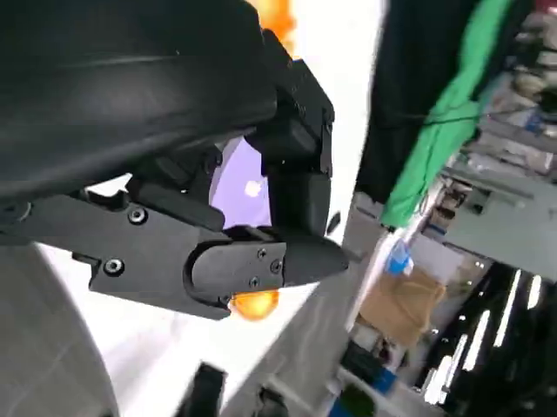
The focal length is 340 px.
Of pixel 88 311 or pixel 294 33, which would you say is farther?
pixel 294 33

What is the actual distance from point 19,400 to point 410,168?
1334 mm

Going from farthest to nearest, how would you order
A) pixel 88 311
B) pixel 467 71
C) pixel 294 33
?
pixel 467 71 > pixel 294 33 > pixel 88 311

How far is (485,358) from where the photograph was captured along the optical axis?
406.9 centimetres

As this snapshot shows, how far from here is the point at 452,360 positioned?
4241mm

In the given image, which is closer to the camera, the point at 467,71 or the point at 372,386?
the point at 467,71

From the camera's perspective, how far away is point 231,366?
1.970 ft

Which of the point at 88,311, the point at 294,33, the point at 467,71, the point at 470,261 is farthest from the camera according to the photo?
the point at 470,261

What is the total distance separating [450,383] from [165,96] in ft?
16.453

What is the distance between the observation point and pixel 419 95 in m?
0.732

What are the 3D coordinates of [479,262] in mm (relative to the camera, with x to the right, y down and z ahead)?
(2793, 759, 4850)

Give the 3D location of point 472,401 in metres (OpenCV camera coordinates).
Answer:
(2.186, 2.235, 3.917)

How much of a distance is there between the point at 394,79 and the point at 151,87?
2.529 ft

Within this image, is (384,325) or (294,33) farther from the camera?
(384,325)

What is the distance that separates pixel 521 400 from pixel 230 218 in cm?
416.2

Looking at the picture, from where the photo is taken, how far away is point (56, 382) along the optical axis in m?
1.130

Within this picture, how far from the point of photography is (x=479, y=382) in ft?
12.971

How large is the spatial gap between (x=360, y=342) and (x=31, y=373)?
4236 millimetres

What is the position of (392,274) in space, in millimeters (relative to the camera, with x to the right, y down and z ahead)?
(431, 259, 1357)

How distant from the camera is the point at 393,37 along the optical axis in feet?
2.250

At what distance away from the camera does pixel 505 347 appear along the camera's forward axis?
387.5cm

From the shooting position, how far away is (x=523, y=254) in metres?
1.138

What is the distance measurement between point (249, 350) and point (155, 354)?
0.291m
